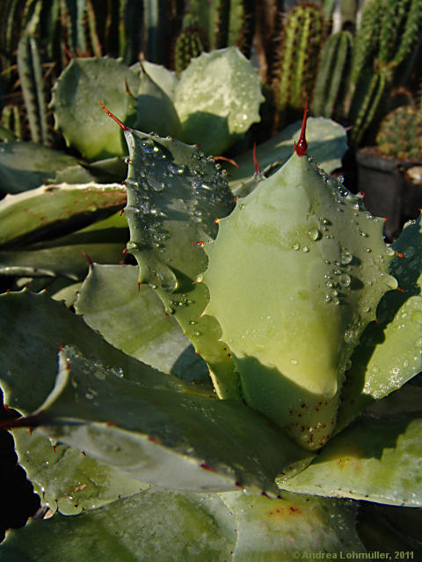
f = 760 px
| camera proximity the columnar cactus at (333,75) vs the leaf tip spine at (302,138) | The leaf tip spine |
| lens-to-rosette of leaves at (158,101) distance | 52.9 cm |
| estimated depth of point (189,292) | 40.3 cm |
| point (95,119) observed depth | 55.4 cm |
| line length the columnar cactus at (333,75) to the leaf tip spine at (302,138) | 56.3 cm |
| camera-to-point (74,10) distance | 77.9 cm |
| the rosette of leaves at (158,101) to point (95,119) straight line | 5.4 cm |
